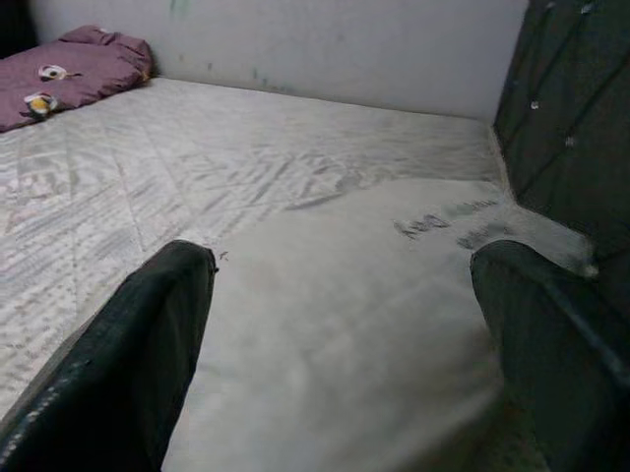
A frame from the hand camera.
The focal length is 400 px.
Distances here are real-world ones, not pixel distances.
A straight line from point (x=81, y=267) to point (x=272, y=324) would be 16.5 inches long.
A straight line from point (x=119, y=241) to point (x=484, y=454) would be 22.6 inches long.
A straight line from point (x=578, y=352) to point (x=176, y=136) would be 42.5 inches long.
In this image, the depth of point (x=272, y=324) is roughly 11.6 inches.
The distance from the camera to point (x=176, y=136) is 40.6 inches.
